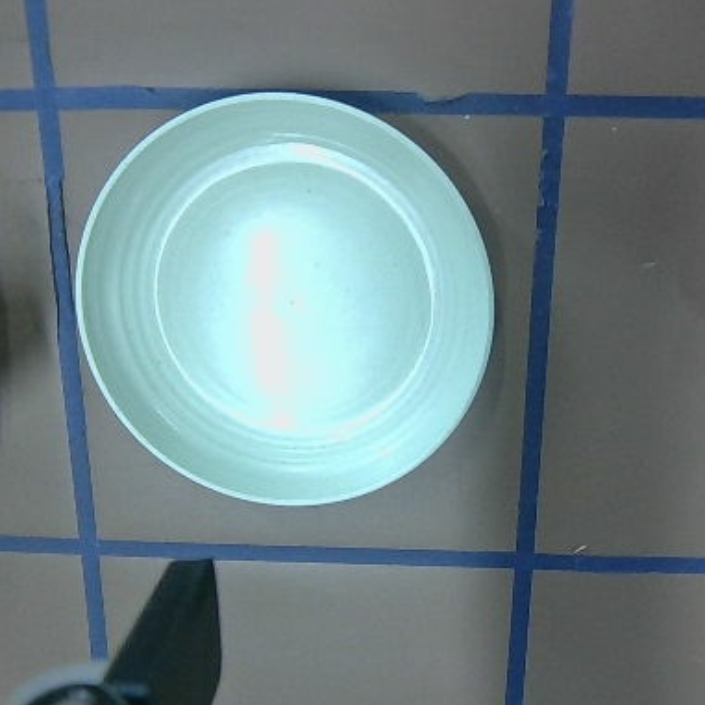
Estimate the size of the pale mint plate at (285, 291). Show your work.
Real size ≈ 19.6 cm
Edge pixels: (76, 298), (493, 298)
Size in the image = 493 − 76 = 417 px
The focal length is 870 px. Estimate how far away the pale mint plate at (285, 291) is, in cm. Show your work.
Distance = focal length × real size / size in the image = 870 × 19.6 / 417 = 40.9 cm
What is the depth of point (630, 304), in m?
0.425
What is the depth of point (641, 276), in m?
0.421
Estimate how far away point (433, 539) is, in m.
0.466
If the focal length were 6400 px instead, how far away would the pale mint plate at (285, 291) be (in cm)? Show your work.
Distance = focal length × real size / size in the image = 6400 × 19.6 / 417 = 300.8 cm
